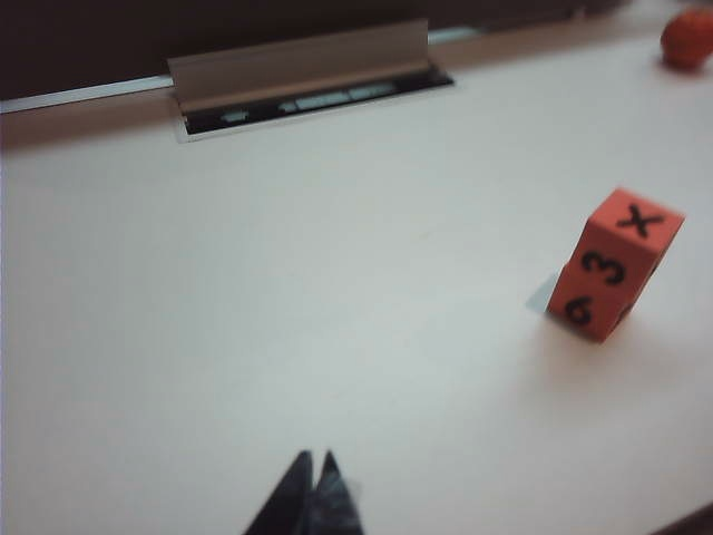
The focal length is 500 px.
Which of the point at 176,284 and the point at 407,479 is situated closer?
the point at 407,479

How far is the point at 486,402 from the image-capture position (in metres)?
0.37

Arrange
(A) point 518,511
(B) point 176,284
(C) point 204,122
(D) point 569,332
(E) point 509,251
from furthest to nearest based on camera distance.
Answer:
1. (C) point 204,122
2. (E) point 509,251
3. (B) point 176,284
4. (D) point 569,332
5. (A) point 518,511

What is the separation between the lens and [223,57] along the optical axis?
0.67 m

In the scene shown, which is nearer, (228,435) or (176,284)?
(228,435)

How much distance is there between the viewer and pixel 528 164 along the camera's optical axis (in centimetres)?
58.7

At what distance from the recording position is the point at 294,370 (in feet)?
1.26

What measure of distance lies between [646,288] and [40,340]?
51.1 cm

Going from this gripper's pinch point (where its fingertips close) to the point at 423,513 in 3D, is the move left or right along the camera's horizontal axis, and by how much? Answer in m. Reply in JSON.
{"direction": "right", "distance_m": 0.045}

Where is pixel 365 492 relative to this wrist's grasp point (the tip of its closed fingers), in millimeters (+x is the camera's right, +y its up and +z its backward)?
(9, -104, -227)

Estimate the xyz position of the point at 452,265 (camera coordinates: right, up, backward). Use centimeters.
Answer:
(8.1, 0.3, -46.9)

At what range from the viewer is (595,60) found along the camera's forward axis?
0.79 meters

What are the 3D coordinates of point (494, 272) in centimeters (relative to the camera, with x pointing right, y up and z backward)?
(11.7, -0.3, -46.4)

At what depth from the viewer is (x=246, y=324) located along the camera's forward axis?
0.42 metres

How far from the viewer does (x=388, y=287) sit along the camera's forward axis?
0.45 meters

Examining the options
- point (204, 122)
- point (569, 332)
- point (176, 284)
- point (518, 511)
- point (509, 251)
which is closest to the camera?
point (518, 511)

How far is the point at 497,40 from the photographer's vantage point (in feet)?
2.75

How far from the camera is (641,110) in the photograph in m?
0.68

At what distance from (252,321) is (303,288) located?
5.5 centimetres

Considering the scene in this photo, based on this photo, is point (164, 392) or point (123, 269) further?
point (123, 269)

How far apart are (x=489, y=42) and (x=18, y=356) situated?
77.9 cm

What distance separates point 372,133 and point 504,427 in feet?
1.33

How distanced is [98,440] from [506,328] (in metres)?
0.31

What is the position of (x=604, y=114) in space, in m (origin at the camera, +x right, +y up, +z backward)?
(0.313, 0.203, -0.669)

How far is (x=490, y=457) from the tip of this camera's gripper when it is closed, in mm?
276

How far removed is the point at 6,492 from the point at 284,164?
397 millimetres

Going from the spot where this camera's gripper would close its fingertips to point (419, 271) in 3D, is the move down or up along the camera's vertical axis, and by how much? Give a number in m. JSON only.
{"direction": "up", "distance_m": 0.036}
